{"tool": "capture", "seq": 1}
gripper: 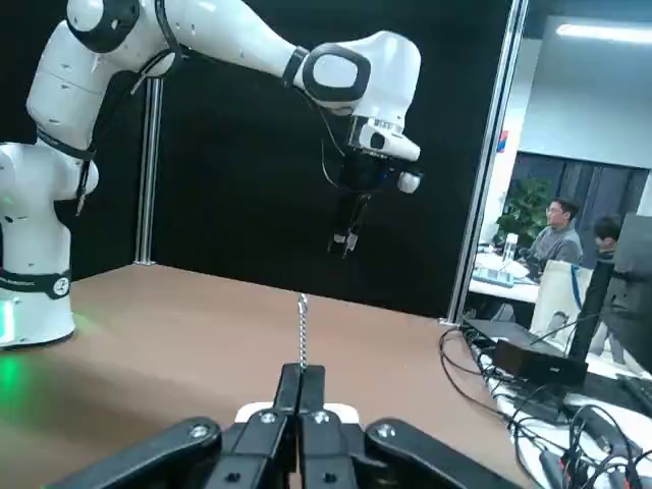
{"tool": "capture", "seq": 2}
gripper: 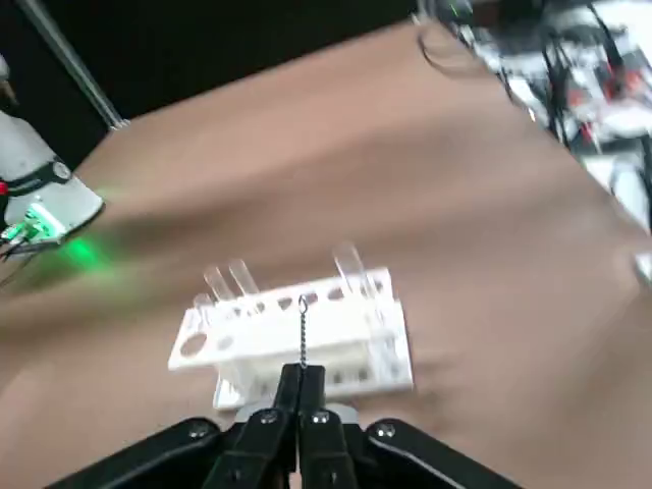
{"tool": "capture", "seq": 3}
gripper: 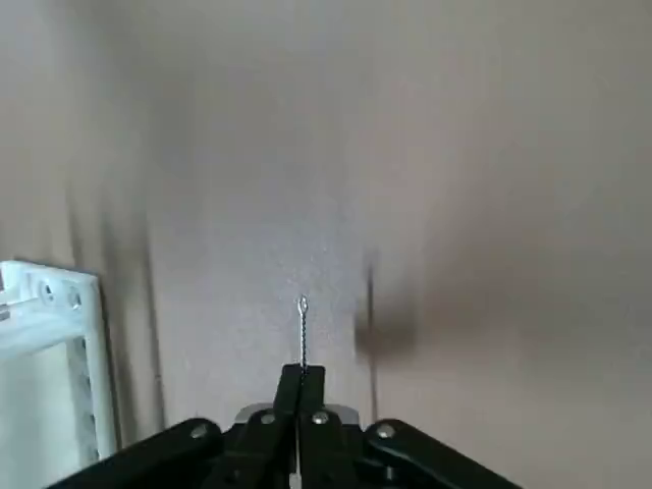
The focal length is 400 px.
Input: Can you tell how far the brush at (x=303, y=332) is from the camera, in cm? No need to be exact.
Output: The brush at (x=303, y=332) has a depth from the camera of 18 centimeters.
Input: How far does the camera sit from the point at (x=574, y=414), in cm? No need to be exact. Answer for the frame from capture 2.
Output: The camera is separated from the point at (x=574, y=414) by 33 centimeters.
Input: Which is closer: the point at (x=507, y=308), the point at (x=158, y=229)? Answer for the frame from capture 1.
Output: When the point at (x=507, y=308) and the point at (x=158, y=229) are compared by distance to the camera, the closer is the point at (x=158, y=229).
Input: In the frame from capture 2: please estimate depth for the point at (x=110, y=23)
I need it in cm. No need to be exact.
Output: In camera coordinates, the point at (x=110, y=23) has a depth of 128 centimeters.
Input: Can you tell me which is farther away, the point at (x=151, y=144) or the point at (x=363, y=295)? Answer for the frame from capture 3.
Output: In terms of distance to the camera, between the point at (x=151, y=144) and the point at (x=363, y=295) the larger belongs to the point at (x=151, y=144).
